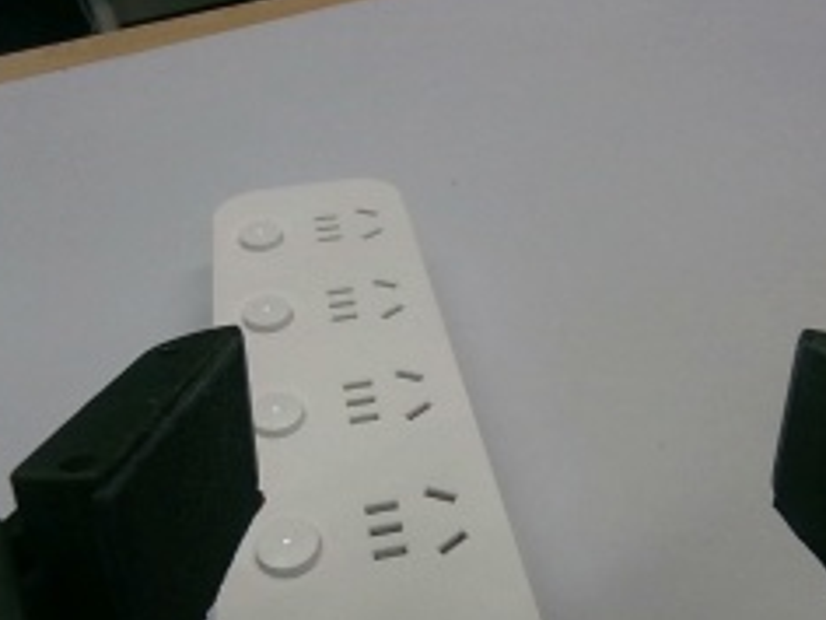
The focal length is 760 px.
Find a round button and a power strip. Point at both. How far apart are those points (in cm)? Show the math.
Round button: pixel (288, 541), depth ≈ 17.2 cm
Power strip: pixel (376, 614), depth ≈ 16.2 cm
Difference across the image ≈ 2.5 cm
Depth difference = 17.2 - 16.2 = 1.0 cm
Straight-line distance = √(difference across the image² + depth difference²) = √(2.5² + 1.0²) = 2.7 cm
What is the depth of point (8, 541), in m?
0.073
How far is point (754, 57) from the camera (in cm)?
43.9
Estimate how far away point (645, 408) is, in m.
0.244
